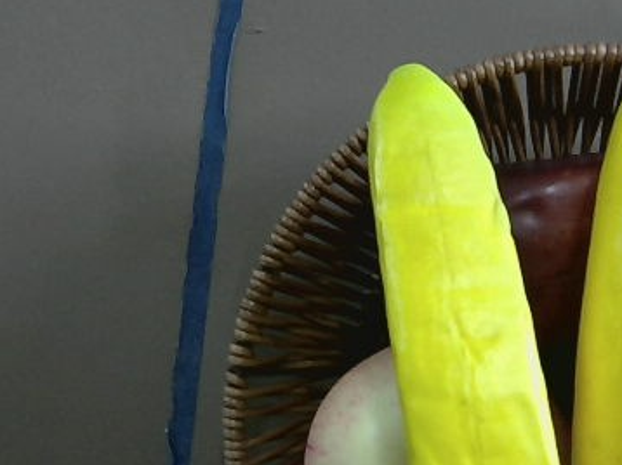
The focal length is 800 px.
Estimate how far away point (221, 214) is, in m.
0.302
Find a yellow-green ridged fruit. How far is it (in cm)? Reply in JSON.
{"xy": [483, 464], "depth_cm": 17.8}
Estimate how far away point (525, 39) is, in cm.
29.9
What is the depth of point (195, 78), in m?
0.308
